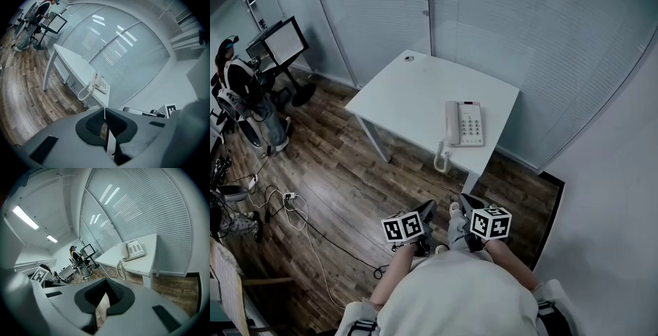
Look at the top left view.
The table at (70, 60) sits 0.369 m from the camera.
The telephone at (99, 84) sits 0.382 m from the camera.
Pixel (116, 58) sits 0.823 m from the camera.
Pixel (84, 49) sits 0.858 m from the camera.
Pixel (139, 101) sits 0.880 m from the camera.
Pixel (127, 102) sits 0.937 m from the camera.
